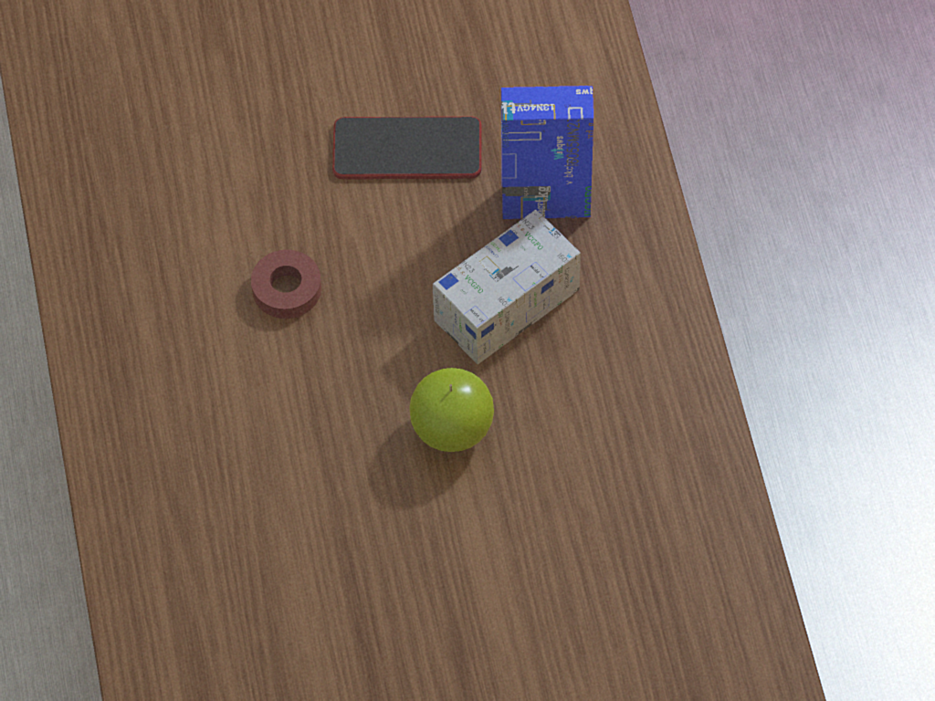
Taking depth into account, the box @ x=547, y=151 and the phone @ x=406, y=148 are 20 cm apart.
By my estimate, the box @ x=547, y=151 is 331 cm from the camera.
Straight-line distance, the spot at pixel x=50, y=537 to the spot at pixel x=82, y=207: 76 cm.
